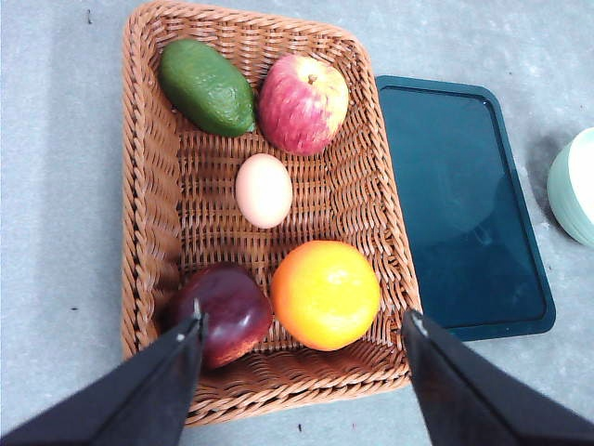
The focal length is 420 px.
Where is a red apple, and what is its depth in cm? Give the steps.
Pixel: (303, 95)
Opposite edges: (285, 151), (318, 62)
Size in the image = sqrt((318 - 285)^2 + (151 - 62)^2) = 95 px
Real size: about 7.4 cm
Distance = focal length * real size / size in the image = 420 * 7.4 / 95 = 32.7 cm
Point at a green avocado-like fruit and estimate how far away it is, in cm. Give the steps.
Pixel: (200, 83)
Opposite edges: (184, 115), (230, 64)
Size in the image = sqrt((230 - 184)^2 + (115 - 64)^2) = 69 px
Real size: about 5.4 cm
Distance = focal length * real size / size in the image = 420 * 5.4 / 69 = 32.9 cm
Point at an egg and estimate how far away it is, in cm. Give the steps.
Pixel: (263, 181)
Opposite edges: (263, 153), (263, 228)
Size in the image = 228 - 153 = 75 px
Real size: about 5.8 cm
Distance = focal length * real size / size in the image = 420 * 5.8 / 75 = 32.5 cm
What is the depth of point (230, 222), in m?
0.338
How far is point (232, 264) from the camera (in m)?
0.279
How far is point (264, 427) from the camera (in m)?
0.307
